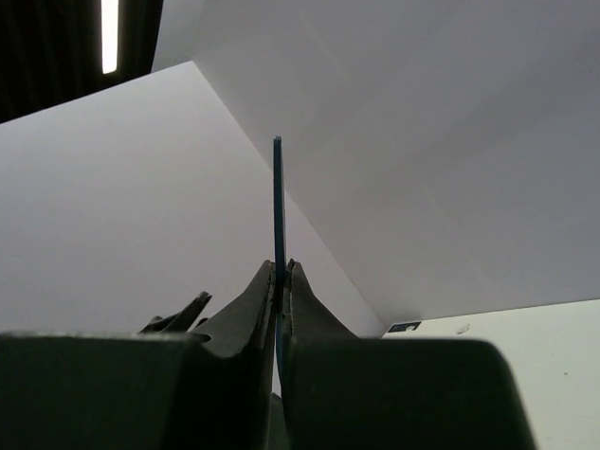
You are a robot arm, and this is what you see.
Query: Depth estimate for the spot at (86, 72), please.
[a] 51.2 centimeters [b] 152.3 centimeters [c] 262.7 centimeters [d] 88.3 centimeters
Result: c
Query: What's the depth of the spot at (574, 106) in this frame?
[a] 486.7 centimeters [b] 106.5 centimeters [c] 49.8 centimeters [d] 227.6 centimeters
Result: c
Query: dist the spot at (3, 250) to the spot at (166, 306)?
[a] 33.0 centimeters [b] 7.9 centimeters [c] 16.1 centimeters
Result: a
